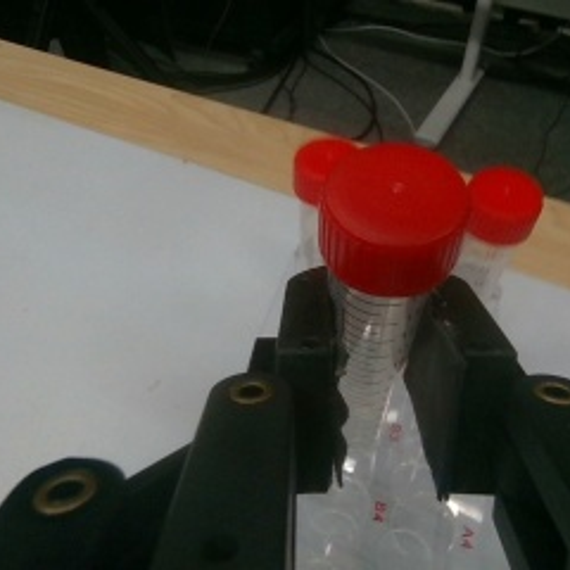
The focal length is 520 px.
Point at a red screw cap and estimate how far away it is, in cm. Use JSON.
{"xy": [321, 153], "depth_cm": 14.8}
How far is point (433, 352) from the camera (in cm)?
8.3
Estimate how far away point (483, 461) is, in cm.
7.9
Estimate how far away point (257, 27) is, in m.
1.471
